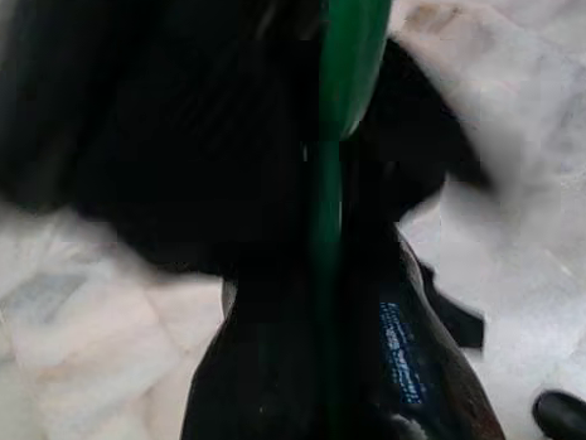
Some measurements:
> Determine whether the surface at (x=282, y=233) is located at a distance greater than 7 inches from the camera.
no
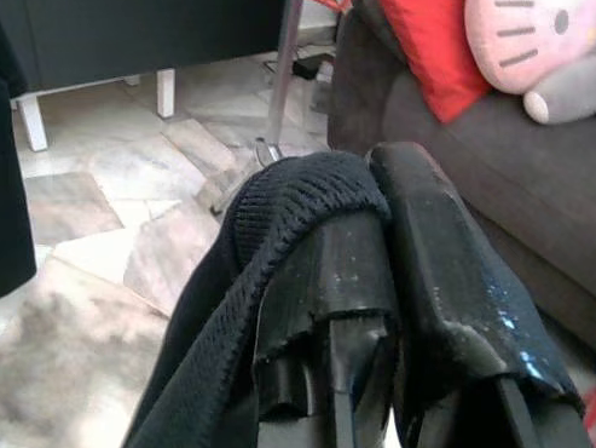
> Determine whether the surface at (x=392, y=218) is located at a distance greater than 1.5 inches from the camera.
yes
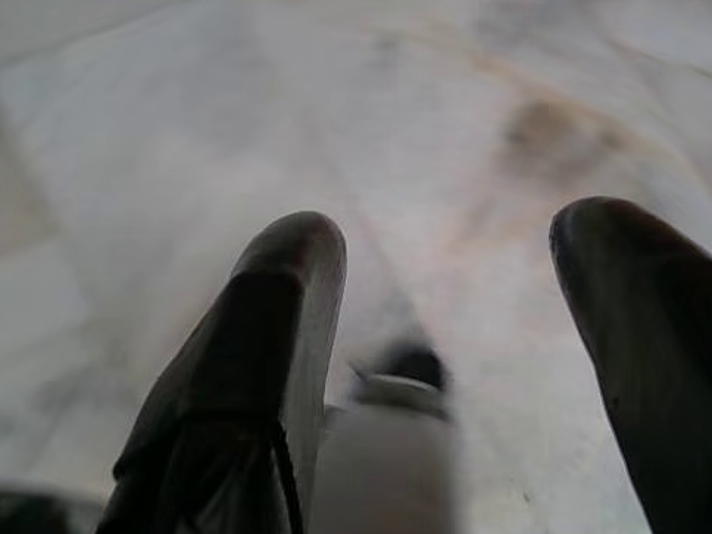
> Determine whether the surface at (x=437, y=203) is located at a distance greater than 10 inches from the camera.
yes
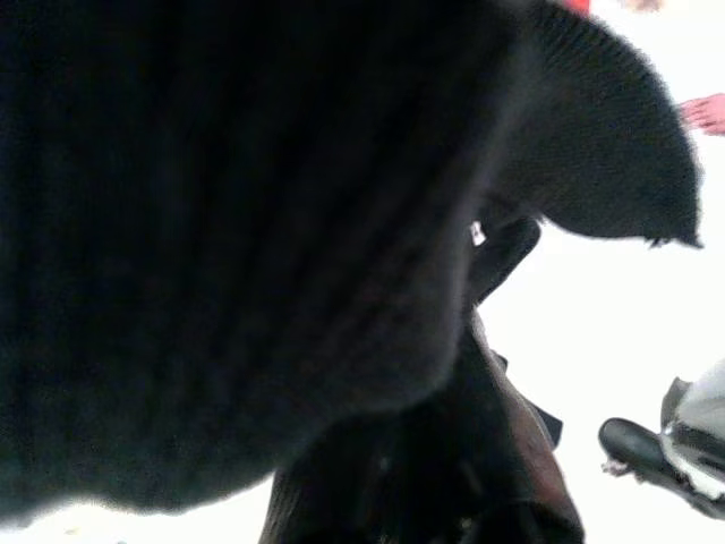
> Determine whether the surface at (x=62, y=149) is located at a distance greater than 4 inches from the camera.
no
